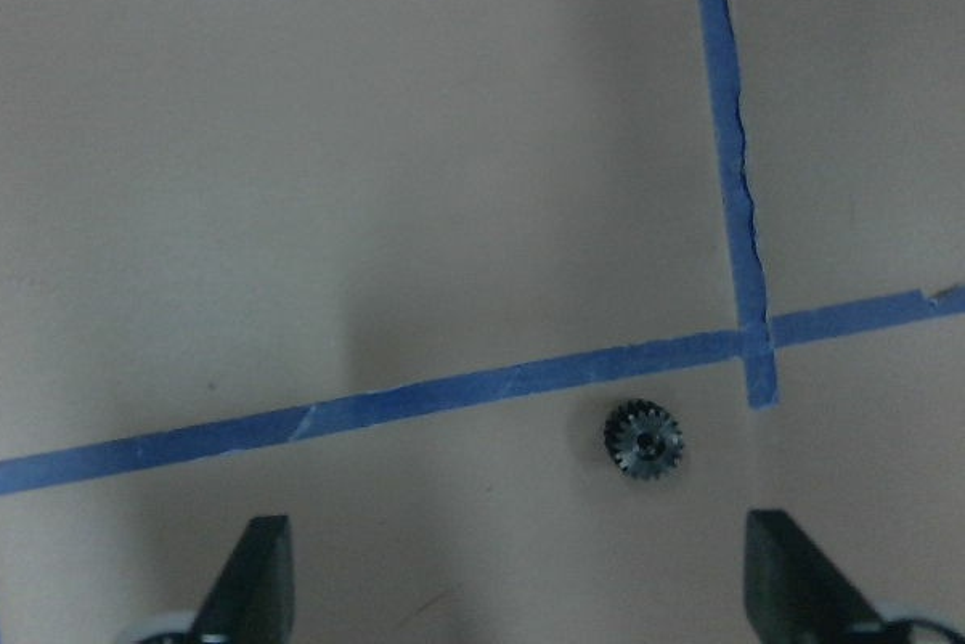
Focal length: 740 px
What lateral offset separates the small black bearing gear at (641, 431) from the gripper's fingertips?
Something like 1.7 inches to the right.
